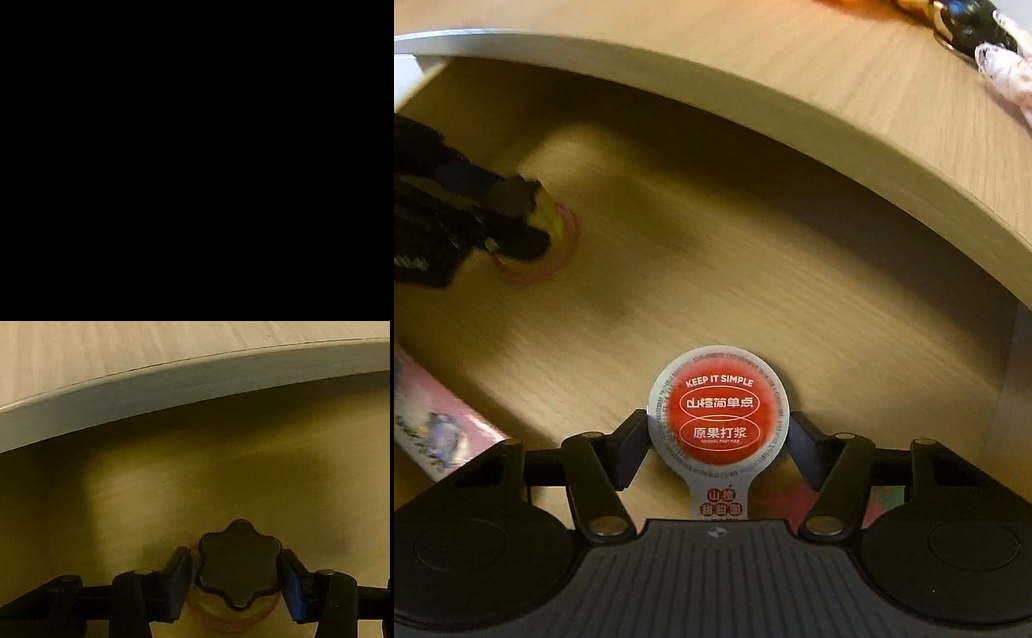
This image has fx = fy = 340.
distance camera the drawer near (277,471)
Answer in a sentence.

I'd estimate 21.3 cm.

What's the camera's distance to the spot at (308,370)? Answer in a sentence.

It's about 10.7 cm away.

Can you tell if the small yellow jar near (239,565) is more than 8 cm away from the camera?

Yes.

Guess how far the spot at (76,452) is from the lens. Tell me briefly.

Depth: 20.9 cm.

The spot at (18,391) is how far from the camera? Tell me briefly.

Roughly 8.2 cm from the viewpoint.

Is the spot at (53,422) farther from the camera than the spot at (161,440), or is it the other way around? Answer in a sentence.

The more distant is the spot at (161,440).

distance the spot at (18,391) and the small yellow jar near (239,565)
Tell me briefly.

Roughly 9.8 cm in a straight line.

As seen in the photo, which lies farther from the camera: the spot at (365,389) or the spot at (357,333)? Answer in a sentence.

The spot at (365,389) is farther.

